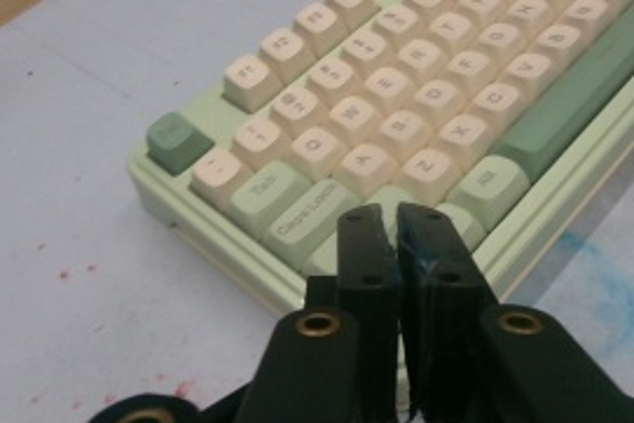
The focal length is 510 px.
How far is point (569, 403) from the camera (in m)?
0.062
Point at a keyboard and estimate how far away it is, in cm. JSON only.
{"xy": [466, 108], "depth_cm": 17.8}
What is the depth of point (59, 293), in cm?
20.3
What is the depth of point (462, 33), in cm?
19.4
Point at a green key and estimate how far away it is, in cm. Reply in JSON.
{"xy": [532, 143], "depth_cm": 16.1}
